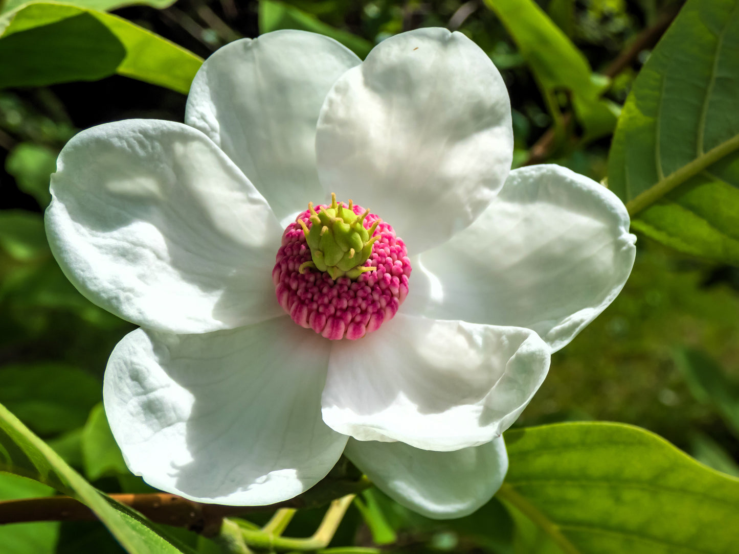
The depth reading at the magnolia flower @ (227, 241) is 17.3 cm.
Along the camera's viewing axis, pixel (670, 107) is 19.3 cm out.
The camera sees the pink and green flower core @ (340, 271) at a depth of 17.6 cm.
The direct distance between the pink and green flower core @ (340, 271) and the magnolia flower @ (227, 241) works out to 2.0 cm.
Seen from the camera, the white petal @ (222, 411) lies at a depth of 16.3 cm.
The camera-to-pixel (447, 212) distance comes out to 17.4 cm.
